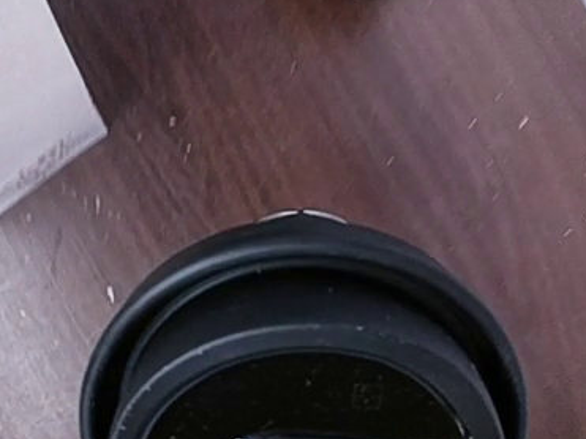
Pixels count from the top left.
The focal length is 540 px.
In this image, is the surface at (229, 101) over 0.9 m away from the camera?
no
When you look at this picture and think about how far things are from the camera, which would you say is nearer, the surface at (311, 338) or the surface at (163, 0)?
the surface at (311, 338)
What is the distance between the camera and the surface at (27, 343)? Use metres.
0.33 m
